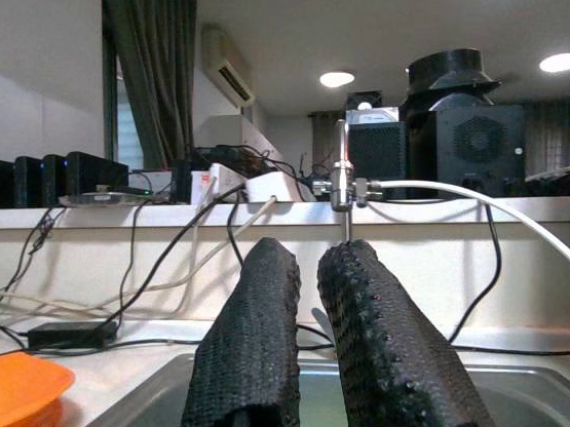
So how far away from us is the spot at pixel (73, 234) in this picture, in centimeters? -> 74.7
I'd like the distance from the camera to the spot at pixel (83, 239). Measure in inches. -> 29.2
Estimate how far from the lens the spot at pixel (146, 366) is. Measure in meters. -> 0.590
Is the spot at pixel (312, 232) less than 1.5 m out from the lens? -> yep
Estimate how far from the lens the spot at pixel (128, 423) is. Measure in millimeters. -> 439
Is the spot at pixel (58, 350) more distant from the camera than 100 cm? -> nope
